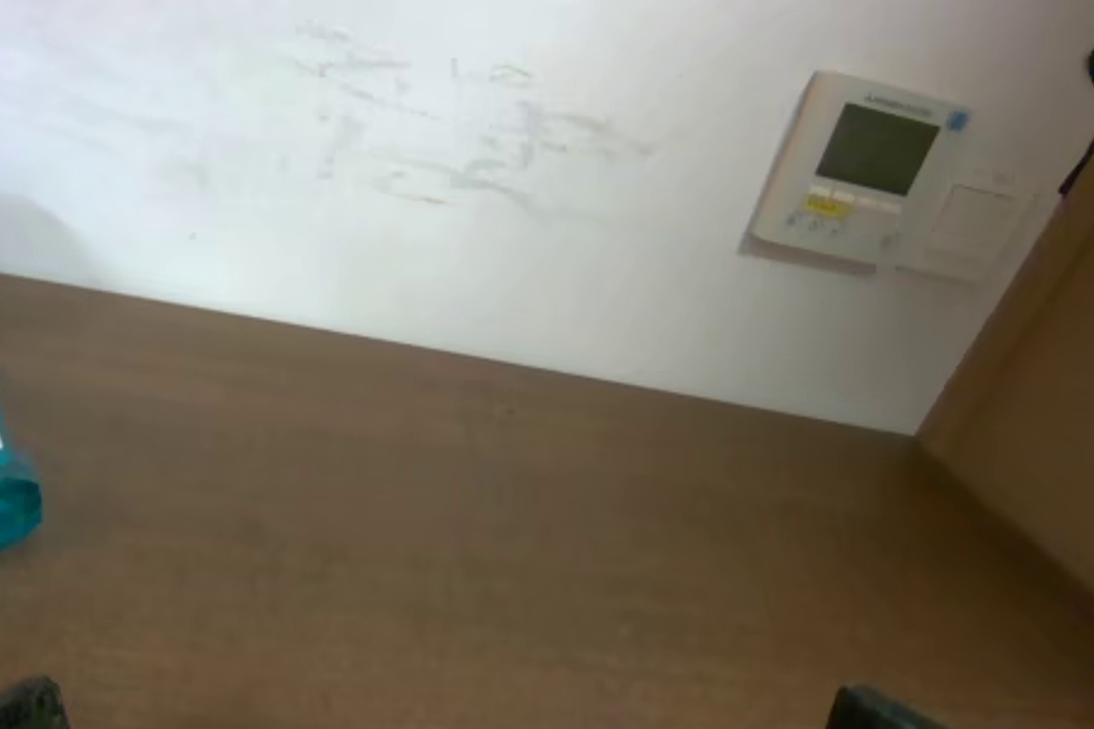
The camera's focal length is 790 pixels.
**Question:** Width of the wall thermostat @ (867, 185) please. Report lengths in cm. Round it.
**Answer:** 13 centimeters

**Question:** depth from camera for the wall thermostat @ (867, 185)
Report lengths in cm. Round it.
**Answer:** 61 centimeters

